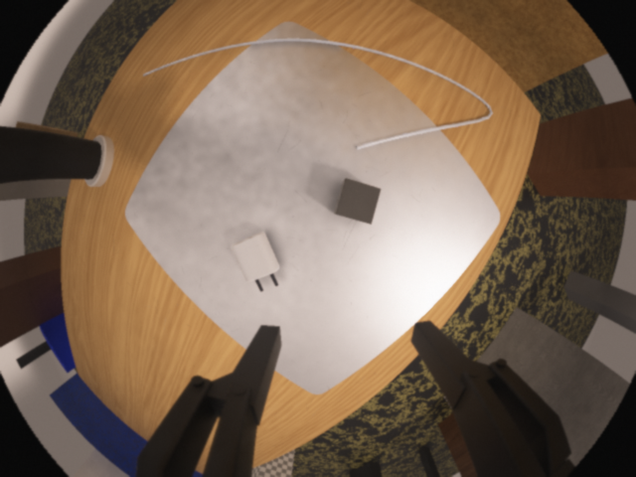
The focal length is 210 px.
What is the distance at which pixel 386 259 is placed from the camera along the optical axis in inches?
9.03

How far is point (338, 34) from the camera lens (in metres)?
0.19

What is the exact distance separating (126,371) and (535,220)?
2.03 metres

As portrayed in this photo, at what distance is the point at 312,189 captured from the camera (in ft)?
0.72

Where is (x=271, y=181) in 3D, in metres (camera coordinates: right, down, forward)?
(-0.049, -0.061, 0.220)

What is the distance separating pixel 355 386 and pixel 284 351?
0.12 metres

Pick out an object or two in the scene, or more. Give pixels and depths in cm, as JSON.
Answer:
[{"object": "charger", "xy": [255, 258], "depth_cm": 21.1}, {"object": "block", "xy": [357, 201], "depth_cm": 18.7}]

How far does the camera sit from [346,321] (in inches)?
9.51

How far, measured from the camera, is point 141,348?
10.55 inches

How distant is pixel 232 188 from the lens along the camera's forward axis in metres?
0.22

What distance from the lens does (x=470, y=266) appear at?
0.23 metres

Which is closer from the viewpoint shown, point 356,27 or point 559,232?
point 356,27

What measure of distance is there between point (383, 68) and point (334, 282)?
26.8 centimetres

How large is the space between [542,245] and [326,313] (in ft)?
5.61

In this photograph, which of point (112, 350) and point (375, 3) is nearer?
point (375, 3)

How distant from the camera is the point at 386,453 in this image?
1.23 meters

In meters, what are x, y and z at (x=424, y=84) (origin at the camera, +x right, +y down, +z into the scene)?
(0.134, -0.193, 0.197)

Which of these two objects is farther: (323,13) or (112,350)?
(112,350)
